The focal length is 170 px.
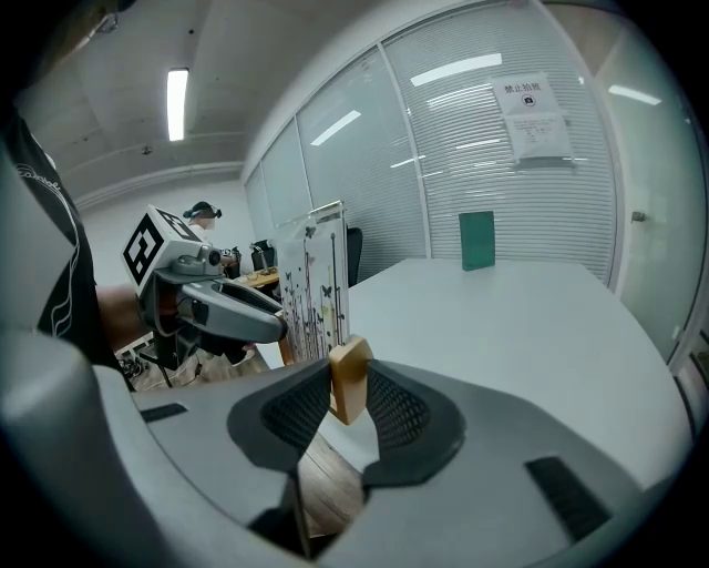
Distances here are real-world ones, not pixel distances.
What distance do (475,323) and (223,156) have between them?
14.557ft

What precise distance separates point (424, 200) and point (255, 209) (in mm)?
3046

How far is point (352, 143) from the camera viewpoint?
1106 millimetres

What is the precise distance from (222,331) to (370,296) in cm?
57.4

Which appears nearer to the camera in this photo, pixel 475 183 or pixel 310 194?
pixel 475 183

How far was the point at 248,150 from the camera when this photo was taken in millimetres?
2296

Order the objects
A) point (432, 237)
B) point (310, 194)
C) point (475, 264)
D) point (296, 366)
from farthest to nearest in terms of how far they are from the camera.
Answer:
point (310, 194) > point (432, 237) > point (475, 264) > point (296, 366)

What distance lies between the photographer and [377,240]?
1.29m

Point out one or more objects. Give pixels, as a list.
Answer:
- upright card (314,288)

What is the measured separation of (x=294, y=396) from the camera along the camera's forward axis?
0.07 m

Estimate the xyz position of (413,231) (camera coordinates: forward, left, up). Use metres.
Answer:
(1.056, -0.411, 0.327)

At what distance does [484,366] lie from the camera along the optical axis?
9.44 inches

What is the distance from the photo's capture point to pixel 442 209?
88.3cm

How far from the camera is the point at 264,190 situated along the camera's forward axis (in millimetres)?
2308

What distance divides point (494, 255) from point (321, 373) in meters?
0.91

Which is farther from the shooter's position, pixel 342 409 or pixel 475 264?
pixel 475 264

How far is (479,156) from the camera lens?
0.64 m

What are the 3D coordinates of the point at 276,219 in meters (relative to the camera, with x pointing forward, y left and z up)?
(2.296, 1.136, 0.913)
